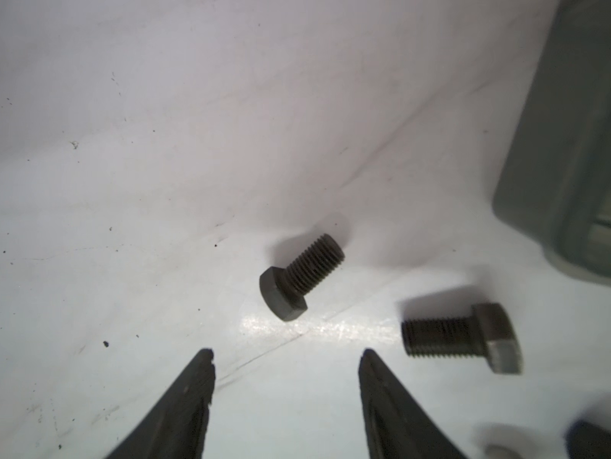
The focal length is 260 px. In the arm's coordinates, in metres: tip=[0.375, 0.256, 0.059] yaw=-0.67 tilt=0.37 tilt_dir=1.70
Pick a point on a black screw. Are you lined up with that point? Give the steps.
Black screw: pixel (287, 284)
Spot straight below the gripper: (310, 303)
Offset right in the picture ≈ -0.009 m
Offset up in the picture ≈ 0.017 m
Picture right, in the arm's axes = (cos(yaw), sin(yaw)) = (cos(-0.67), sin(-0.67)) = (0.784, -0.621)
Picture up, in the arm's axes = (-sin(yaw), cos(yaw)) = (0.621, 0.784)
Move = offset right × picture right + offset up × picture up = -0.009 × (0.784, -0.621) + 0.017 × (0.621, 0.784) = (0.004, 0.019) m
New position = tip + move = (0.375, 0.256) + (0.004, 0.019) = (0.379, 0.275) m
Length of the move = √(0.004² + 0.019²) = 0.019 m
Lined up (within 0.02 m)? 0.019 < 0.02, so yes
